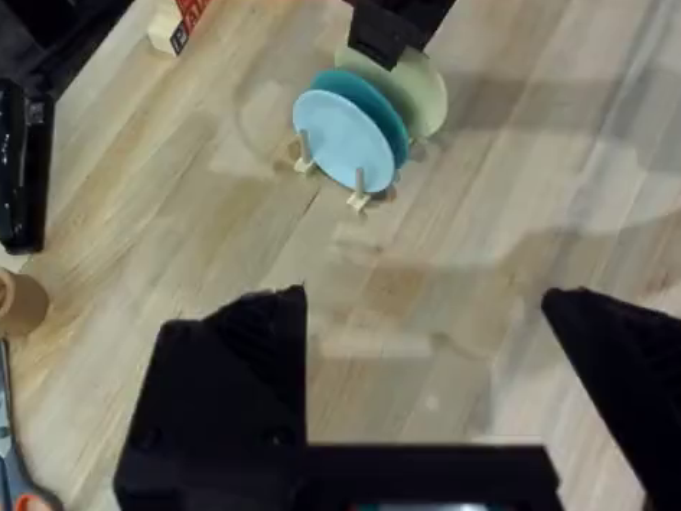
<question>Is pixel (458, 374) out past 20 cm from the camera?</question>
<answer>Yep</answer>
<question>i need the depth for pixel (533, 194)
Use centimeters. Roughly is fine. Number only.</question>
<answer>54</answer>
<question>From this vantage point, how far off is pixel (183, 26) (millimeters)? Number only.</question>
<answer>583</answer>
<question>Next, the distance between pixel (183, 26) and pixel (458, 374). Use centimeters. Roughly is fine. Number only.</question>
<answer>47</answer>
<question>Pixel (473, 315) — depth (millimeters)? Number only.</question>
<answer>507</answer>
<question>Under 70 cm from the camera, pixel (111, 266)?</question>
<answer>Yep</answer>
